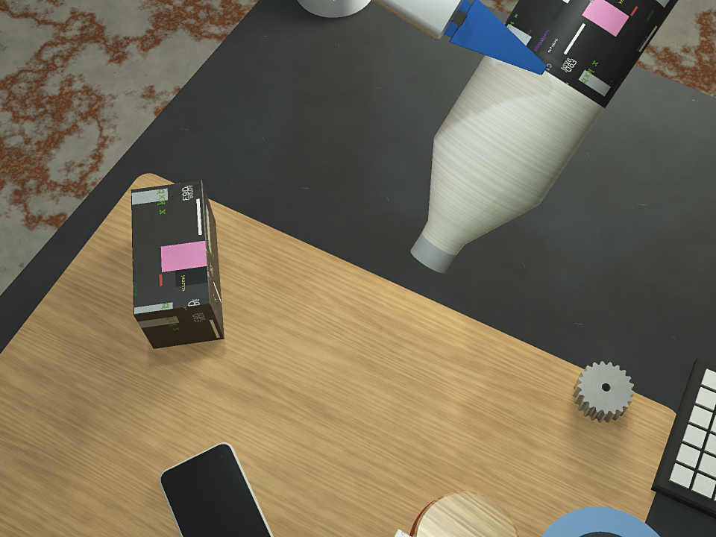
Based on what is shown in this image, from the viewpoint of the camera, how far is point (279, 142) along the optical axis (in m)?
0.928

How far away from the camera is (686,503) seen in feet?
2.389

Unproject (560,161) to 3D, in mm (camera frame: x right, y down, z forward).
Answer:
(135, -71, 578)

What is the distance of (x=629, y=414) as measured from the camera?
773 millimetres

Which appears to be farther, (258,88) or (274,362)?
(258,88)

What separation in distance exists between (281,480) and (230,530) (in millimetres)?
60

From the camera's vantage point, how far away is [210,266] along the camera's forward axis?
0.791 metres

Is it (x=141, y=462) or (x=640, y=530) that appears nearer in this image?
(x=640, y=530)

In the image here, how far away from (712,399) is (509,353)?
0.589 ft

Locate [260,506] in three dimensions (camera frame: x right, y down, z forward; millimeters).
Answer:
(-84, 204, 744)

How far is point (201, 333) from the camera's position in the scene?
2.630ft

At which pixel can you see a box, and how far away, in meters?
(175, 265), 0.772 meters

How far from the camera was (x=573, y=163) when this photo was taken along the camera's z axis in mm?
904

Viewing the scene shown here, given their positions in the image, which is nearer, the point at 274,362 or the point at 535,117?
the point at 535,117

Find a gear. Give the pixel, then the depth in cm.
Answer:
(603,391), 75.9 cm

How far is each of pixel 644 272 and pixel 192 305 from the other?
433 mm

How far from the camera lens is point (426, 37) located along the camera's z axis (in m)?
0.993

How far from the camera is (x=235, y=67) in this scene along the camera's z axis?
97.9 centimetres

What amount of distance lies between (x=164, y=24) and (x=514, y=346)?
5.351 ft
